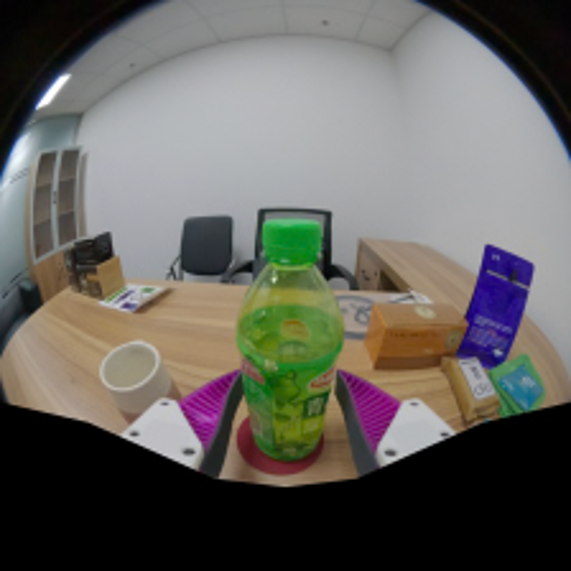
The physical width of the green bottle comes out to 0.05 metres.
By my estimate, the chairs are 1.33 metres from the camera.
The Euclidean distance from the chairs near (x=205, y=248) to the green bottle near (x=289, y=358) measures 1.36 metres.
